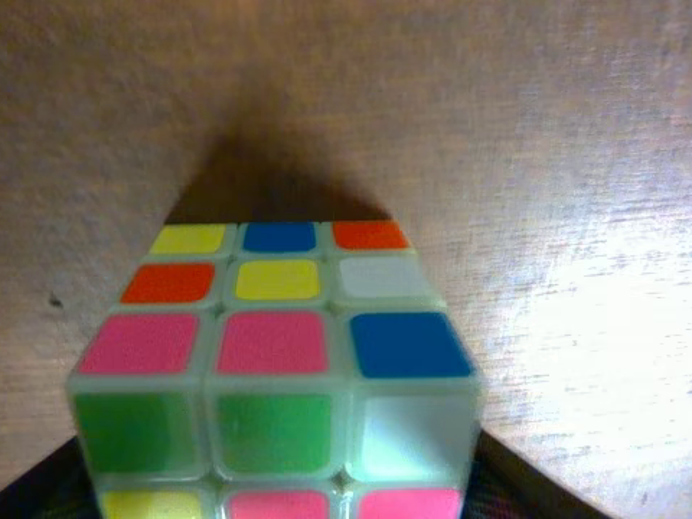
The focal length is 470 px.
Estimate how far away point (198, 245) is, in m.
0.098
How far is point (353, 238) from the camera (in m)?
0.102
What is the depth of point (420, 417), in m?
0.062
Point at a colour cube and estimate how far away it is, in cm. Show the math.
Pixel: (273, 379)
Edge pixels: (74, 369), (475, 369)
Apparent size = 475 − 74 = 401 px
Actual size ≈ 5.5 cm
Distance = focal length × actual size ÷ apparent size = 470 × 5.5 ÷ 401 = 6.4 cm
